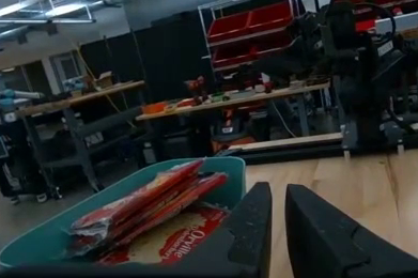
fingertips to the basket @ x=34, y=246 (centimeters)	38.3
